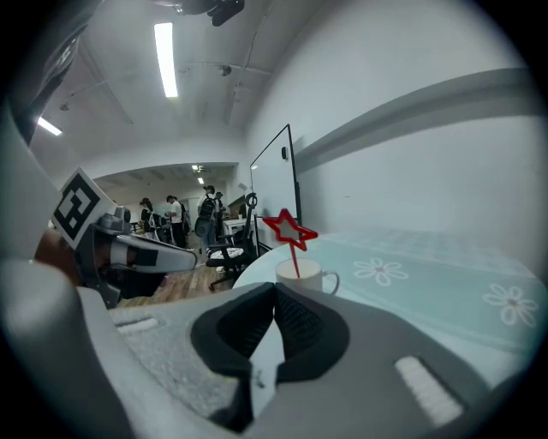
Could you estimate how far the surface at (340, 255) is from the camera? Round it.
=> Close to 0.5 m.
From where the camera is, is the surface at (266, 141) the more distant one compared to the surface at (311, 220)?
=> Yep.
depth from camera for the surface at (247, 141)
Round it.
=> Around 2.8 m.
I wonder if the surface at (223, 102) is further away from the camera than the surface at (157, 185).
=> Nope.
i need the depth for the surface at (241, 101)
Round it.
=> About 2.1 m from the camera.
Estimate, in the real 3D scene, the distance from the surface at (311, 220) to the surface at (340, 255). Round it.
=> About 1.0 m.
